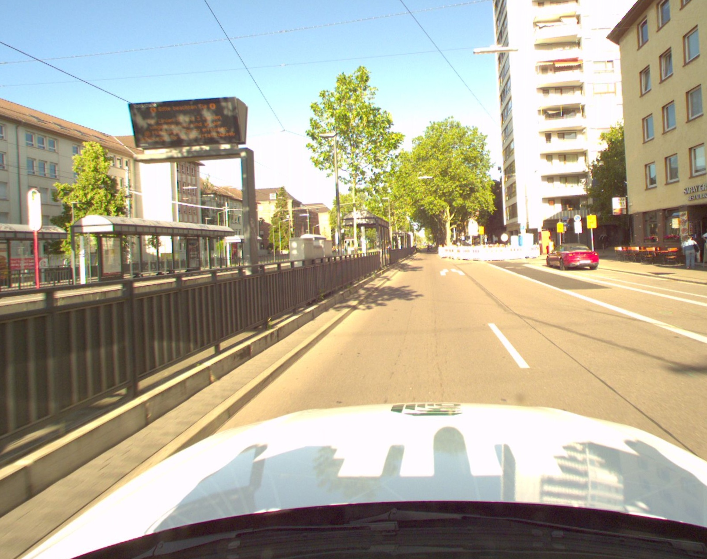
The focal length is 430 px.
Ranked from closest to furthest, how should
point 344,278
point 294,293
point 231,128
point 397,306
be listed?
point 231,128 → point 294,293 → point 397,306 → point 344,278

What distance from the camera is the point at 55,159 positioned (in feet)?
191

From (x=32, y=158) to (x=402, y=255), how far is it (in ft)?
152

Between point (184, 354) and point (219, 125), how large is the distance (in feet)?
12.1

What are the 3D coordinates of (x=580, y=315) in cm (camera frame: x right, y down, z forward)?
(465, 74, 817)

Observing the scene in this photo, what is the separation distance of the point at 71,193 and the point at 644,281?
54372 millimetres

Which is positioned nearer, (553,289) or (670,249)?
(553,289)

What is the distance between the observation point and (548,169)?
4758 cm

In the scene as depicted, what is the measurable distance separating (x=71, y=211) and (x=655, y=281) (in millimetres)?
55086

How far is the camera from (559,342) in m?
6.21

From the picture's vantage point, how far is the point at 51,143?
59526 millimetres

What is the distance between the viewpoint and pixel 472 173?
193 feet

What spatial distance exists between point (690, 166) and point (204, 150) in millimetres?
21770

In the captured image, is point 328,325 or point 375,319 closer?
point 328,325

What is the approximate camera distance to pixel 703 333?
6181 millimetres

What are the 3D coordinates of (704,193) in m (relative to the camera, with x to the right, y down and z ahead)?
(16.07, -3.81, 17.03)

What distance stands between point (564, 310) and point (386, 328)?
4140 millimetres

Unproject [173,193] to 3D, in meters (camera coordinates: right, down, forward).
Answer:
(-27.68, -13.57, 71.76)

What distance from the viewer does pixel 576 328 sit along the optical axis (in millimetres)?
7084

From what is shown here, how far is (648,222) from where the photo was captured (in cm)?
2280

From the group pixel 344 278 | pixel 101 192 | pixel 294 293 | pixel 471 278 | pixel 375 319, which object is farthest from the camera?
pixel 101 192

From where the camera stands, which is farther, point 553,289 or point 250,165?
point 553,289

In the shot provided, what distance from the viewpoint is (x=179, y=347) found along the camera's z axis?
4.58 m
